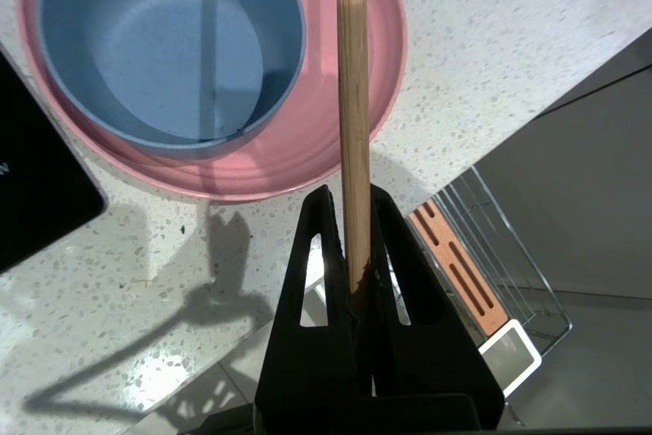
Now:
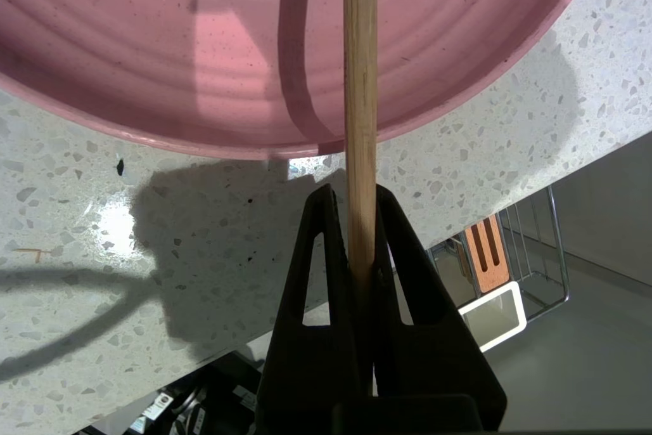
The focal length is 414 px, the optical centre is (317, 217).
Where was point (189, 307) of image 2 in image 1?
[228, 302]
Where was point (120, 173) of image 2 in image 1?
[183, 232]
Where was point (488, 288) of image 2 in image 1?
[491, 330]
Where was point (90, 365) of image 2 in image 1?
[177, 344]
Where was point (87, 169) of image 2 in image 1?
[167, 233]
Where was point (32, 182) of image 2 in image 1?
[141, 244]
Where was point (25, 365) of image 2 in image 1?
[142, 348]
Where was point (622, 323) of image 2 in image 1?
[623, 336]
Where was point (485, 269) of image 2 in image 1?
[482, 313]
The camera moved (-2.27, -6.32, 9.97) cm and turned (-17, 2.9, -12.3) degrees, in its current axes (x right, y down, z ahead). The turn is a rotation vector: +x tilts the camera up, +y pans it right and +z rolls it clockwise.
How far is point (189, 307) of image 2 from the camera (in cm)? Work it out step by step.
Same point in image 1: (228, 302)
Lens distortion: small
Corrected for the turn = (228, 302) rotated by (17, -2.9, 12.3) degrees = (204, 156)
Shift in y = 156 - 307 = -151 px
Pixels from centre = 156 - 217 = -61 px
Depth = (focal length * move down - pixels from centre * move ahead) / shift = (414 * (-6.32) - (-61) * 9.97) / (-151) = (-2616.48 - (-608.17)) / (-151) = -2008.31 / (-151) = 13.3 cm
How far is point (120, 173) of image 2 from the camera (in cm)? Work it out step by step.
Same point in image 1: (183, 232)
Lens distortion: small
Corrected for the turn = (183, 232) rotated by (17, -2.9, 12.3) degrees = (166, 73)
Shift in y = 73 - 173 = -100 px
Pixels from centre = 73 - 217 = -144 px
Depth = (focal length * move down - pixels from centre * move ahead) / shift = (414 * (-6.32) - (-144) * 9.97) / (-100) = (-2616.48 - (-1435.68)) / (-100) = -1180.8 / (-100) = 11.8 cm
